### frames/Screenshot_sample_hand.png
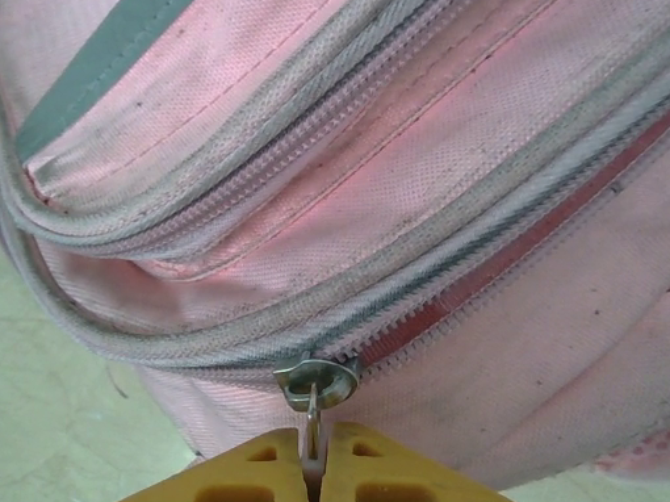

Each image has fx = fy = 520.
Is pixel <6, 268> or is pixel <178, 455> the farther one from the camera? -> Pixel <6, 268>
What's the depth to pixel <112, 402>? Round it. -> 28 centimeters
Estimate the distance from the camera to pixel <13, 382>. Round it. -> 31 centimeters
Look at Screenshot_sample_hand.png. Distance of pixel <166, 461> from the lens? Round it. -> 26 centimeters
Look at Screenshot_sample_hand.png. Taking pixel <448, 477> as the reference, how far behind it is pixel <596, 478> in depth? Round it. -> 12 centimeters
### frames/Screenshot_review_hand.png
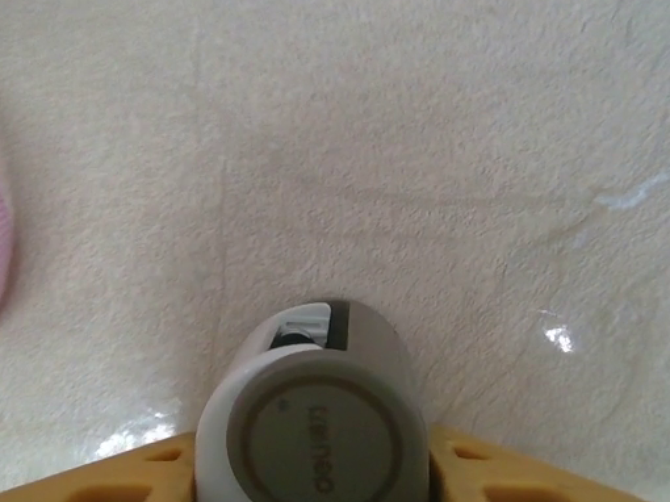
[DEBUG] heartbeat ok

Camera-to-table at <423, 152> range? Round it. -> 9 centimeters
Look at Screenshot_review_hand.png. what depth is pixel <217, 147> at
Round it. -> 9 centimeters
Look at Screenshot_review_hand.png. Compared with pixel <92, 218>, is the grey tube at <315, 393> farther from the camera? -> No
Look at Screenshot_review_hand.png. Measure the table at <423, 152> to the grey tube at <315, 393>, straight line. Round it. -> 4 centimeters
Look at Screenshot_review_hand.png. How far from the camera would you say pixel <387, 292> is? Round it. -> 9 centimeters
